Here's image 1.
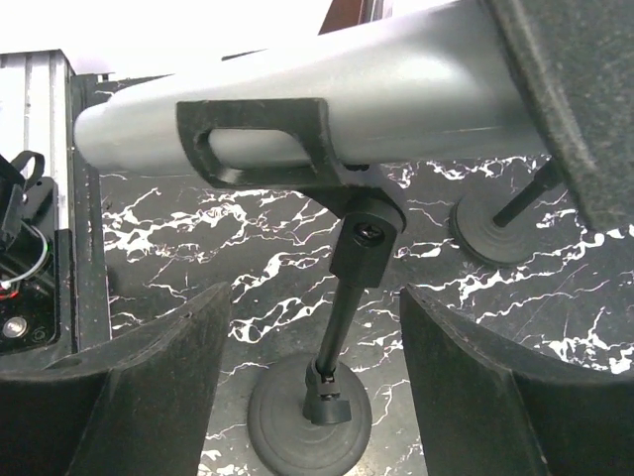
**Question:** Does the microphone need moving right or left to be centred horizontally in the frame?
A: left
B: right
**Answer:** A

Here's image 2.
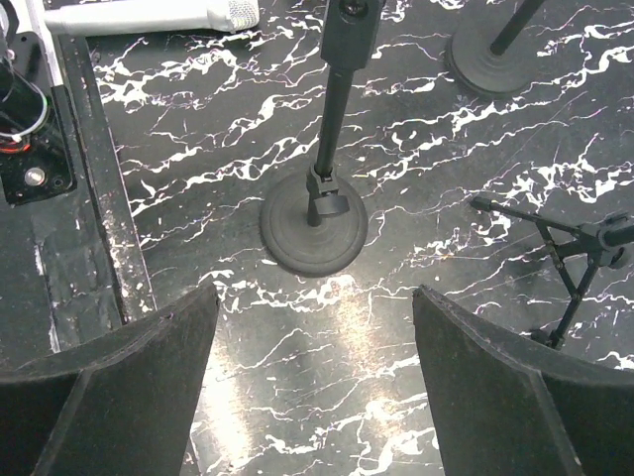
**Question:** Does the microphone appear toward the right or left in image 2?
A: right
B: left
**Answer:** B

